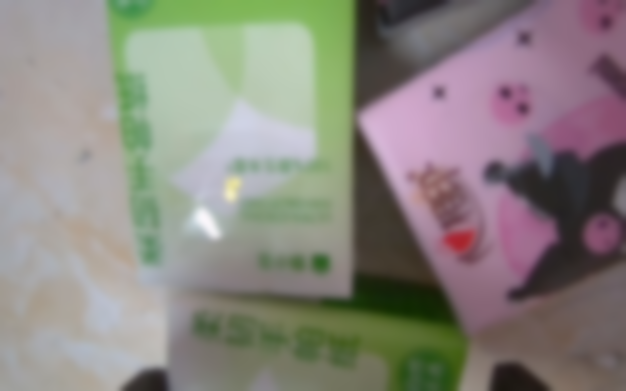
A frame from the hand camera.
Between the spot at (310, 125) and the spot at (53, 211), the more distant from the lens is the spot at (53, 211).
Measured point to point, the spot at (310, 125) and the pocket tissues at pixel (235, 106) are 1.6 cm apart.
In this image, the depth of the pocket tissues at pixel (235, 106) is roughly 7.3 cm.
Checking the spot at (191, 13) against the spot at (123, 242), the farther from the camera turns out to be the spot at (123, 242).
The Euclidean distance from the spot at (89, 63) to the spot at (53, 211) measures 4.5 cm.
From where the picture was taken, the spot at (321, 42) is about 6.9 cm away.
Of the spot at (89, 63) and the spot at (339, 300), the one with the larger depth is the spot at (89, 63).
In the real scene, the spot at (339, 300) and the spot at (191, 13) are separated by 6.6 cm, point to point.
